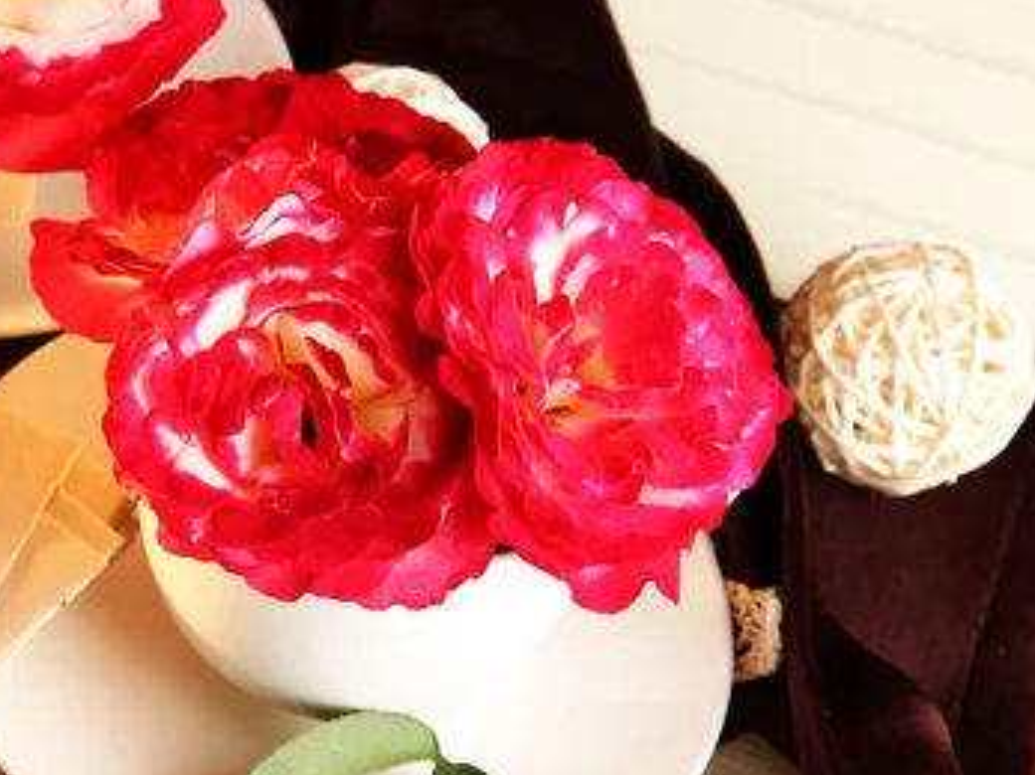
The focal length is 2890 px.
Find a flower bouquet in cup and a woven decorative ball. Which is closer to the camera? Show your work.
Flower bouquet in cup: at (398, 383), depth ≈ 49.8 cm
Woven decorative ball: at (908, 365), depth ≈ 63.2 cm
Compare the depths: 49.8 < 63.2
Answer: flower bouquet in cup
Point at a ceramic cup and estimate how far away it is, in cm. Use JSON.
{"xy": [359, 636], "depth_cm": 55.6}
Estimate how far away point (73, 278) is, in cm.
53.8
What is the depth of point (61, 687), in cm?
60.4
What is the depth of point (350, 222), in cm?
50.6
